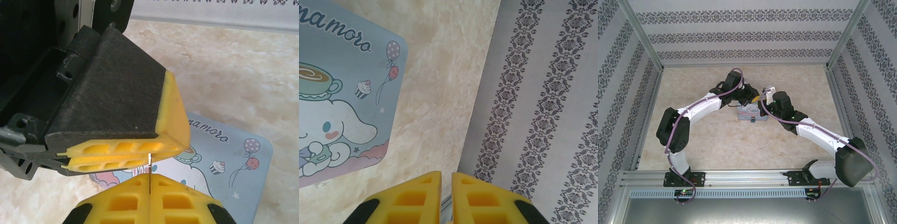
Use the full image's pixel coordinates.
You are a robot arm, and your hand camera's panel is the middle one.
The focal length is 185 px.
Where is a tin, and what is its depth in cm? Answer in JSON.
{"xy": [341, 93], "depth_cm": 13.5}
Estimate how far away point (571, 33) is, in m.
0.52
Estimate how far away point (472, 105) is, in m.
0.57
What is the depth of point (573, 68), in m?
0.52
